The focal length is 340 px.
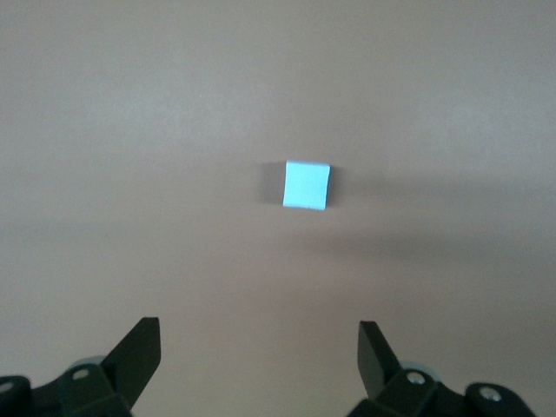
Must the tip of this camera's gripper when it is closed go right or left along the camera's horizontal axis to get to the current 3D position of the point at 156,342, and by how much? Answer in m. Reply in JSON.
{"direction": "left", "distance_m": 0.044}

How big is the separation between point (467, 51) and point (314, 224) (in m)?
0.332

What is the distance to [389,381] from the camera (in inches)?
4.23

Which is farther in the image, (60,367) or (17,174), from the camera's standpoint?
(60,367)

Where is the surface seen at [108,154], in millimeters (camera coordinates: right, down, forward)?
(-270, -91, 523)

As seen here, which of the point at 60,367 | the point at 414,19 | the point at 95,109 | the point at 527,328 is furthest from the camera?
the point at 60,367

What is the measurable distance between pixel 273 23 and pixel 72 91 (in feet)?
1.047

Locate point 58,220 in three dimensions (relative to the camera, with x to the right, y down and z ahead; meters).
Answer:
(-0.363, 0.013, 0.545)

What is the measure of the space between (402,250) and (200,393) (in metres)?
0.431

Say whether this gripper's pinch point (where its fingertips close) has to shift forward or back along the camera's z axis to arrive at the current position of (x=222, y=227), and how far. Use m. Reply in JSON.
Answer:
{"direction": "forward", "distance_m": 0.373}

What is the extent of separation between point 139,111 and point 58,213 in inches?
8.50

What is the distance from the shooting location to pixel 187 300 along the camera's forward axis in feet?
1.844

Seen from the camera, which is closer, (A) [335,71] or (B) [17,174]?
(A) [335,71]

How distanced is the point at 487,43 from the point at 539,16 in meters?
0.072

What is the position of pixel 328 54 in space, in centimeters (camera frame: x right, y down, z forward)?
(7.0, -22.8, 48.4)

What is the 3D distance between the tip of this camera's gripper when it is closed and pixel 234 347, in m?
0.449

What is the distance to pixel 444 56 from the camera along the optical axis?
0.479 m

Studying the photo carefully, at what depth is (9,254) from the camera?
0.560 m

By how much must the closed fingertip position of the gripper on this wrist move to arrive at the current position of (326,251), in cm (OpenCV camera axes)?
(8.3, 0.0, 37.3)

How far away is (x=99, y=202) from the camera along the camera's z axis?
537 millimetres

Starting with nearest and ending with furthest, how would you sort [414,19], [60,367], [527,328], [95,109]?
[414,19] → [95,109] → [527,328] → [60,367]

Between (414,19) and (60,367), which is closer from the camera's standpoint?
(414,19)

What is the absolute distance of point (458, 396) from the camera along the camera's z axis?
0.104 m

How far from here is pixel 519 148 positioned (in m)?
0.498

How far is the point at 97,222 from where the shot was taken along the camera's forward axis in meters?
0.544

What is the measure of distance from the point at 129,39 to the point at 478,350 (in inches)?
29.10

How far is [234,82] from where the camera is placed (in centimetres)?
49.6
